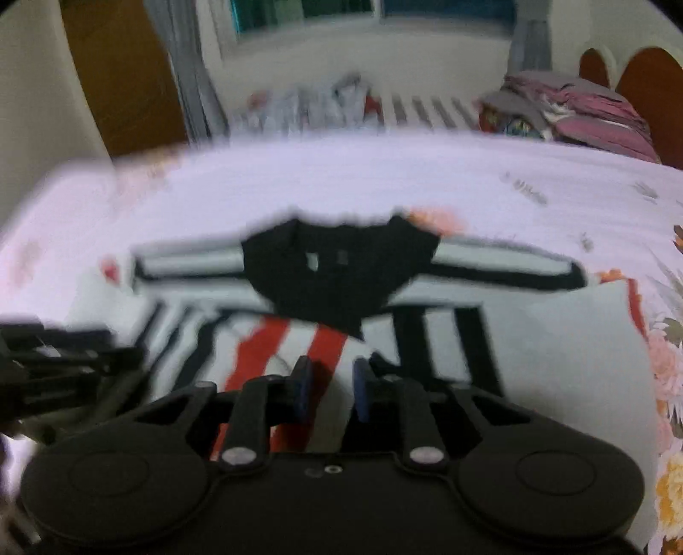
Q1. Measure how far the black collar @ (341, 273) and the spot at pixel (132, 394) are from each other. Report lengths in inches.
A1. 6.7in

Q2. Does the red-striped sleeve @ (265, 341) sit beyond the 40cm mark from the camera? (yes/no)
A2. No

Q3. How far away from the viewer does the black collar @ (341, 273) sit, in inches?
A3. 9.1in

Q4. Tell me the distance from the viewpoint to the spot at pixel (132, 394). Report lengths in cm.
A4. 17.2cm

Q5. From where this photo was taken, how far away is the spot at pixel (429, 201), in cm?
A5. 28.4cm

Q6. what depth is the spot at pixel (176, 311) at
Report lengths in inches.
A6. 9.0in

